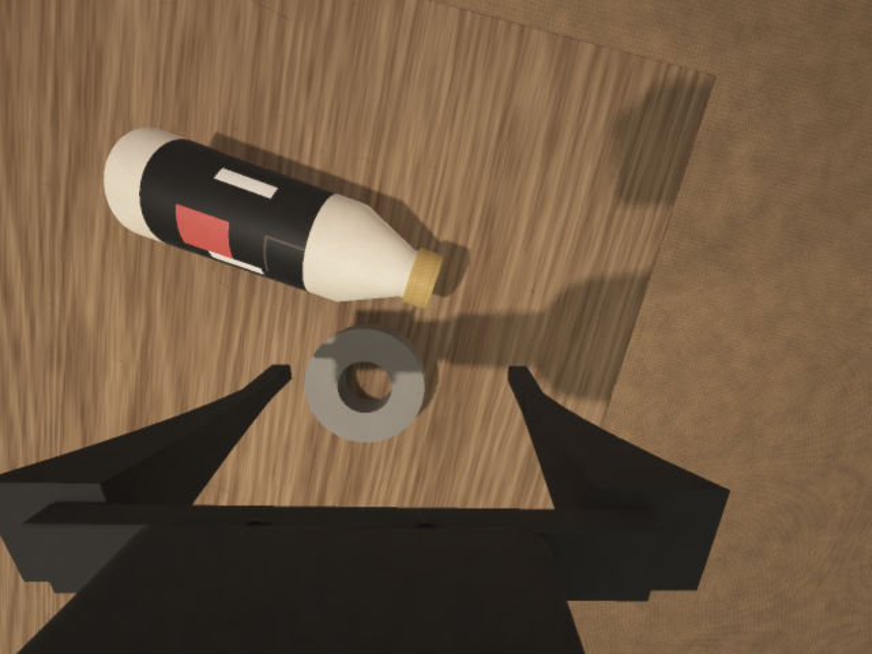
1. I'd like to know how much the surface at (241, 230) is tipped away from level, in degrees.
12 deg
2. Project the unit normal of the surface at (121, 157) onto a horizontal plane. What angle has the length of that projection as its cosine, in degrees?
74 deg
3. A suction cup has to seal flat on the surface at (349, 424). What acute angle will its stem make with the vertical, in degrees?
0 deg
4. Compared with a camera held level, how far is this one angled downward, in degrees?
80 deg
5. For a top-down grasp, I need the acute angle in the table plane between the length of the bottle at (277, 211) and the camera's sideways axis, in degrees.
19 deg
